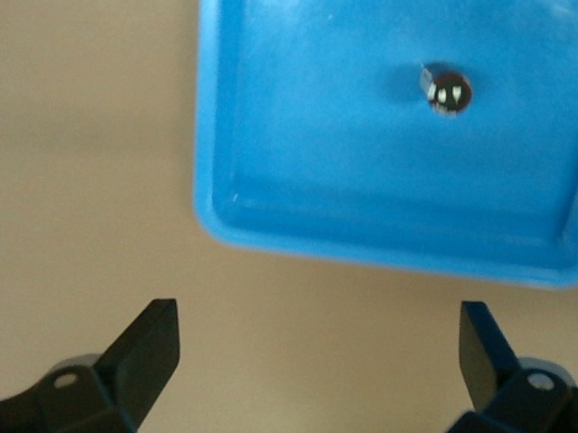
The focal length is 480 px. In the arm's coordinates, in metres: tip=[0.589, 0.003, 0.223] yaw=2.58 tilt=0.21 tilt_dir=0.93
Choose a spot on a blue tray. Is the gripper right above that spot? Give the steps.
Blue tray: at (321, 154)
Where the gripper would land: (340, 140)
Offset right in the picture ≈ -0.016 m
Offset up in the picture ≈ -0.012 m
Picture right, in the arm's axes = (cos(yaw), sin(yaw)) = (cos(2.58), sin(2.58)) = (-0.846, 0.533)
Picture up, in the arm's axes = (-sin(yaw), cos(yaw)) = (-0.533, -0.846)
Move = offset right × picture right + offset up × picture up = -0.016 × (-0.846, 0.533) + (-0.012) × (-0.533, -0.846) = (0.020, 0.002) m
Target = tip + move = (0.589, 0.003) + (0.020, 0.002) = (0.609, 0.005) m
Length of the move = √(0.020² + 0.002²) = 0.02010 m
Lined up (within 0.02 m)? 0.02010 ≥ 0.02, so no
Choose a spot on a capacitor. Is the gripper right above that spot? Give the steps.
Capacitor: at (449, 90)
Where the gripper would land: (340, 140)
Offset right in the picture ≈ 0.075 m
Offset up in the picture ≈ 0.048 m
Picture right, in the arm's axes = (cos(yaw), sin(yaw)) = (cos(2.58), sin(2.58)) = (-0.846, 0.533)
Picture up, in the arm's axes = (-sin(yaw), cos(yaw)) = (-0.533, -0.846)
Move = offset right × picture right + offset up × picture up = 0.075 × (-0.846, 0.533) + 0.048 × (-0.533, -0.846) = (-0.089, -0.001) m
Target = tip + move = (0.589, 0.003) + (-0.089, -0.001) = (0.500, 0.002) m
Length of the move = √((-0.089)² + (-0.001)²) = 0.089 m
Lined up (within 0.02 m)? 0.089 ≥ 0.02, so no
